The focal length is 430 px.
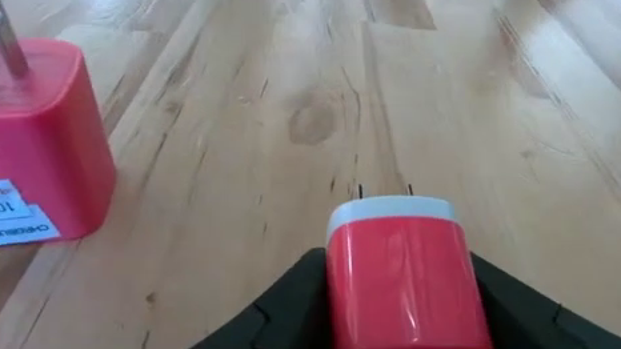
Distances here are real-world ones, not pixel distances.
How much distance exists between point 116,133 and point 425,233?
11.3 cm

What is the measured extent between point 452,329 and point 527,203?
0.296 ft

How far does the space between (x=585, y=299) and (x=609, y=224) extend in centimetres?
3.9

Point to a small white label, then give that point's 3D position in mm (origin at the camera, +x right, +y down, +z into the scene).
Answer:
(3, 213), at (-67, 9, 100)

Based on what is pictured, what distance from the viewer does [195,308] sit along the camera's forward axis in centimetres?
10.3

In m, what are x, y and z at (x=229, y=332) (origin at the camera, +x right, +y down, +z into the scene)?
(-0.012, 0.024, 0.066)

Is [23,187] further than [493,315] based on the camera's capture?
Yes

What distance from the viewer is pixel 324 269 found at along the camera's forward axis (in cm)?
9.3

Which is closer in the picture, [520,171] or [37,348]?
[37,348]

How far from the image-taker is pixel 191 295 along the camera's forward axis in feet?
0.345

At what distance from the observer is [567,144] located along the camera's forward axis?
0.168m

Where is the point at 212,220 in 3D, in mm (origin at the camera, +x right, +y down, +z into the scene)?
(-27, 13, 124)

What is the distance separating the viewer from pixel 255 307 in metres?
0.075

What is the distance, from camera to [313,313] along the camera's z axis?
7.6cm

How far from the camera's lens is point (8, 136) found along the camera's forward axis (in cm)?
8.7

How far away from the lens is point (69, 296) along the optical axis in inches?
4.00

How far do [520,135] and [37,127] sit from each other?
0.528ft

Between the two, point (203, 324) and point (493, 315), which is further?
point (203, 324)
